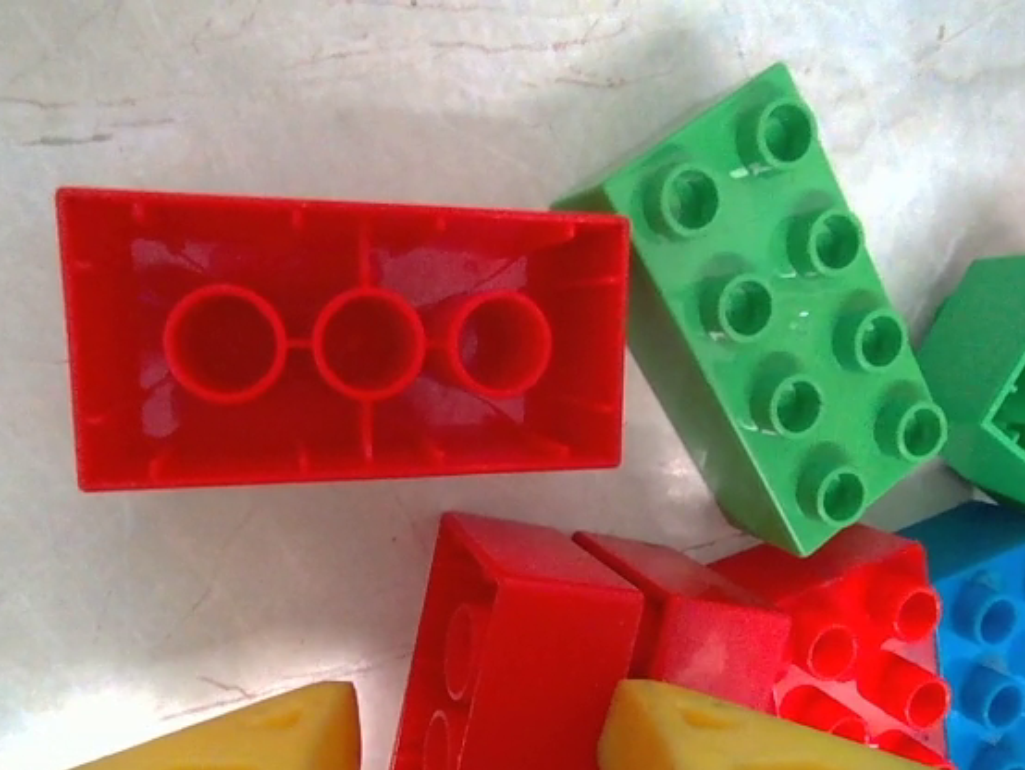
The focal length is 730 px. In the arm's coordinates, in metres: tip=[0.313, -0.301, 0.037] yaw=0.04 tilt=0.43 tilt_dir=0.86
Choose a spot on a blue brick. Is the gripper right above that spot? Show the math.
Blue brick: pixel (1007, 574)
Where the gripper would land: (487, 721)
Gap right in the image ≈ 0.094 m
Gap up in the image ≈ 0.008 m
Image right, in the arm's axes = (cos(yaw), sin(yaw)) = (cos(0.04), sin(0.04)) = (0.999, 0.040)
Image up, in the arm's axes = (-sin(yaw), cos(yaw)) = (-0.040, 0.999)
Move = gap right × image right + gap up × image up = 0.094 × (0.999, 0.040) + 0.008 × (-0.040, 0.999) = (0.094, 0.012) m
Target = tip + move = (0.313, -0.301) + (0.094, 0.012) = (0.407, -0.289) m
Distance to move = √(0.094² + 0.012²) = 0.095 m
Lined up (within 0.02 m)? 0.095 ≥ 0.02, so no
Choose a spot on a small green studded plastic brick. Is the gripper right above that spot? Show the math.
Small green studded plastic brick: pixel (765, 334)
Where the gripper would land: (487, 721)
Gap right in the image ≈ 0.039 m
Gap up in the image ≈ 0.048 m
Image right, in the arm's axes = (cos(yaw), sin(yaw)) = (cos(0.04), sin(0.04)) = (0.999, 0.040)
Image up, in the arm's axes = (-sin(yaw), cos(yaw)) = (-0.040, 0.999)
Move = gap right × image right + gap up × image up = 0.039 × (0.999, 0.040) + 0.048 × (-0.040, 0.999) = (0.037, 0.050) m
Target = tip + move = (0.313, -0.301) + (0.037, 0.050) = (0.350, -0.251) m
Distance to move = √(0.037² + 0.050²) = 0.062 m
Lined up (within 0.02 m)? 0.062 ≥ 0.02, so no
